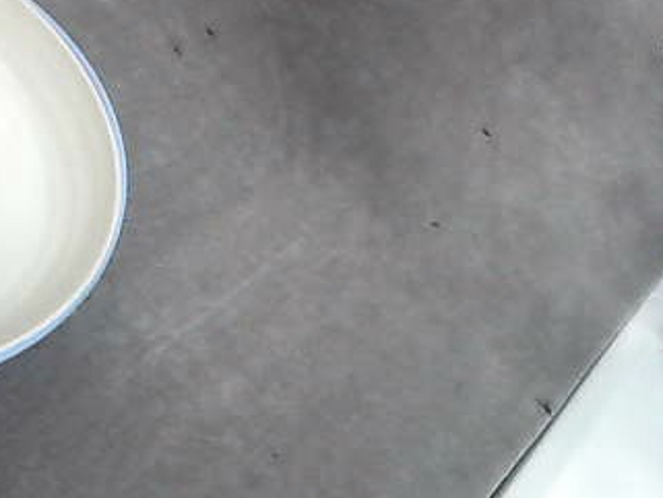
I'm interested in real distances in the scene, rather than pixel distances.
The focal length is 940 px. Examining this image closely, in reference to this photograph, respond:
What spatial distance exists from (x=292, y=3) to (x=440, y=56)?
0.314ft

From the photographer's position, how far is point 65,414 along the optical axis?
347 mm

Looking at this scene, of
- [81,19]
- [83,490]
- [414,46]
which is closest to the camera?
[83,490]

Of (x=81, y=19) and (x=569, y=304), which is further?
(x=569, y=304)

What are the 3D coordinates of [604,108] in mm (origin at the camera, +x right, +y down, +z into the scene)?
(169, -86, 606)

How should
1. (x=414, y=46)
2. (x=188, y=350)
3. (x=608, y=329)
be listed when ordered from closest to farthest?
(x=188, y=350)
(x=608, y=329)
(x=414, y=46)

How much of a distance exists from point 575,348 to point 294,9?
233mm

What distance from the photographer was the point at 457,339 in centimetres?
46.0

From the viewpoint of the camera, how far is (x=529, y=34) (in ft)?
1.982

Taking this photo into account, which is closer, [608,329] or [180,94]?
[180,94]

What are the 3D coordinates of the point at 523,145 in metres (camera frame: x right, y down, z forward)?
(0.109, -0.059, 0.553)

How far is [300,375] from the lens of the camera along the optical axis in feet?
1.335

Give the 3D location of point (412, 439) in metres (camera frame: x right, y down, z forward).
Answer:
(0.036, 0.086, 0.420)

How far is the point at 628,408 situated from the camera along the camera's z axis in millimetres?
490

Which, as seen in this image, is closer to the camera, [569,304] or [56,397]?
[56,397]

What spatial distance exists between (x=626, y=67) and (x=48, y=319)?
465mm

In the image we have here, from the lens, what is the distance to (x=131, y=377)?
1.207ft

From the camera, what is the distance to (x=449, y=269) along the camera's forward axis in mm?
479

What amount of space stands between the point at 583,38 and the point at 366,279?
27.4 cm

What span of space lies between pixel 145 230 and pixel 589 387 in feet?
0.789

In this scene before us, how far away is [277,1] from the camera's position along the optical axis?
0.508m

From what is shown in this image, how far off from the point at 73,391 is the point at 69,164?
8.7 centimetres

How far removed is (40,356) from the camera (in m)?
0.353
